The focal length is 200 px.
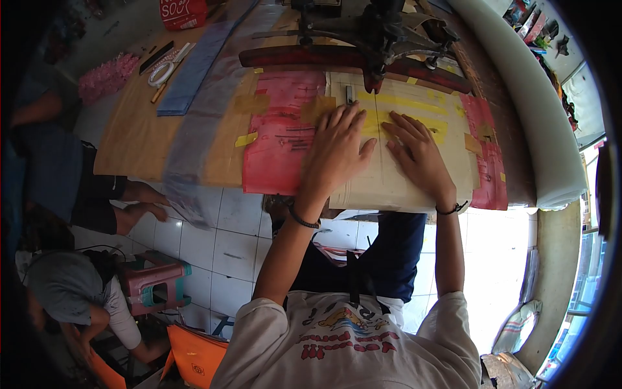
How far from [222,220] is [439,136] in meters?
1.230

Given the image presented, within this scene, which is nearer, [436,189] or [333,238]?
[436,189]

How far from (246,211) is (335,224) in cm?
54.9

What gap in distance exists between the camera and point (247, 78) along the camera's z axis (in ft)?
1.230

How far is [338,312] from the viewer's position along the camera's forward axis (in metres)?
0.346

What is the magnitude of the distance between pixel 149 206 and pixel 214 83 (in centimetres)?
119.2

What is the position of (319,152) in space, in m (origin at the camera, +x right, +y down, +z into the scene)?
(0.019, -0.060, 0.304)

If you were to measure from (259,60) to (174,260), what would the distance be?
139.4 cm

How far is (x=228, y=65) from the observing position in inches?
15.10

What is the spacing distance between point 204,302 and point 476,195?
4.867ft

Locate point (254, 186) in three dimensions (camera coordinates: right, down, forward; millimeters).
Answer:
(-89, -9, 330)

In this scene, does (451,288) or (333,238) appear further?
(333,238)

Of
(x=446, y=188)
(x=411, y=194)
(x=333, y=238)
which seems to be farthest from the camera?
(x=333, y=238)

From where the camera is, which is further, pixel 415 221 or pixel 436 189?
pixel 415 221

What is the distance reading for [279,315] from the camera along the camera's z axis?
0.919 feet

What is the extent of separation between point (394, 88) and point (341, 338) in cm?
48.7

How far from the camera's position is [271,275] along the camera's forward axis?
12.58 inches

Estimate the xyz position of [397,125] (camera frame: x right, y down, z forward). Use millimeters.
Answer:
(164, -118, 319)

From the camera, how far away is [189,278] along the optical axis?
1070 millimetres

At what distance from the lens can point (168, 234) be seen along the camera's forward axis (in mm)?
1167

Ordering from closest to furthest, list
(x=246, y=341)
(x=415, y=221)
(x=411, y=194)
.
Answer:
(x=246, y=341)
(x=411, y=194)
(x=415, y=221)

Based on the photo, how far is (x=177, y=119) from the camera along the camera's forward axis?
0.356 metres

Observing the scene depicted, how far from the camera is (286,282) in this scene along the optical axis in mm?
331
